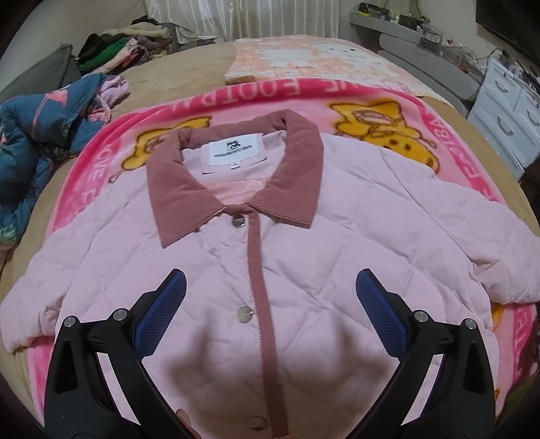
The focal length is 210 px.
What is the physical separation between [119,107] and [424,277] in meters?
0.925

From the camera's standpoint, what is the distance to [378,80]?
477mm

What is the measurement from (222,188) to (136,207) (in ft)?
0.377

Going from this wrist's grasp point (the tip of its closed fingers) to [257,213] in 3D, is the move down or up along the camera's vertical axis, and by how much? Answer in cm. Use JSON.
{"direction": "up", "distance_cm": 3.6}

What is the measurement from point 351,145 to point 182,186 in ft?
0.726

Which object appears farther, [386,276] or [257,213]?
[257,213]

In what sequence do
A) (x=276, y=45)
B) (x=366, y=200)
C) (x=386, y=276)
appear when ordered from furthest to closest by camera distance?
(x=276, y=45), (x=366, y=200), (x=386, y=276)

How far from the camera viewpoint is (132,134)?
1.178 feet

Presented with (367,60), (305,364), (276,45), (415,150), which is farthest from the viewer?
(276,45)

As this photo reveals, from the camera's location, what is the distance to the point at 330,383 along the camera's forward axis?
116 millimetres

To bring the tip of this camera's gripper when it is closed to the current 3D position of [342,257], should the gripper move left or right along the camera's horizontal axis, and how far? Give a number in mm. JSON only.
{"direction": "right", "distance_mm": 66}

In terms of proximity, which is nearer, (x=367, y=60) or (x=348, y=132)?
(x=348, y=132)

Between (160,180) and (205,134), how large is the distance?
0.115 m

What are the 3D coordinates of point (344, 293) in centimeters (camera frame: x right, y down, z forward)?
(6.3, 6.6, 15.9)

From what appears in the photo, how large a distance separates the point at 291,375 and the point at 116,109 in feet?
2.876

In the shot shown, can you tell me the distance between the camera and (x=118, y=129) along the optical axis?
14.66 inches

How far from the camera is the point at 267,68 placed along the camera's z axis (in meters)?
0.539

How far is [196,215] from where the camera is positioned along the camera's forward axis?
20.7 cm

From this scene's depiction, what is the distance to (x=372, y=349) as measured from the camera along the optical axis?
0.127m

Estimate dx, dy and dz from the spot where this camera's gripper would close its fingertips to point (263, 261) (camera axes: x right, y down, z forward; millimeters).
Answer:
(-6, 7, 53)

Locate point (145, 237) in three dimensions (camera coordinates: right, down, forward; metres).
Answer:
(-0.137, 0.025, 0.200)

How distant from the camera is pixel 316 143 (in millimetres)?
246

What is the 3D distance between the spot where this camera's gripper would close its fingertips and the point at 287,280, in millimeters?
49

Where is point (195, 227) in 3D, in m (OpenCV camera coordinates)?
(-0.076, 0.013, 0.202)

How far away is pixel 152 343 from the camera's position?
64mm

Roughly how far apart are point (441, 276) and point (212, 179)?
278 millimetres

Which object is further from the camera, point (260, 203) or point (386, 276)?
point (260, 203)
